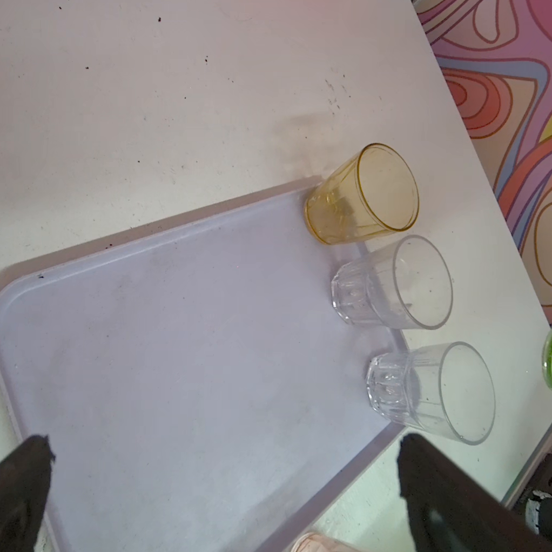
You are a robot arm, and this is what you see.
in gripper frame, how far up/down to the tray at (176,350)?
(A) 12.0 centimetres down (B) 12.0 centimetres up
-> (A) 12.0 centimetres down
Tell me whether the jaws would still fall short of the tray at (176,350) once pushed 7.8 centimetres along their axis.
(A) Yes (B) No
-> (A) Yes
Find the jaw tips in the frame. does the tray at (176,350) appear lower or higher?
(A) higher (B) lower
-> (A) higher
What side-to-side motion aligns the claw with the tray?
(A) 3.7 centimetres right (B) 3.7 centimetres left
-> (B) 3.7 centimetres left
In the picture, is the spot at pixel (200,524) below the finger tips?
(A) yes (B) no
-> (A) yes
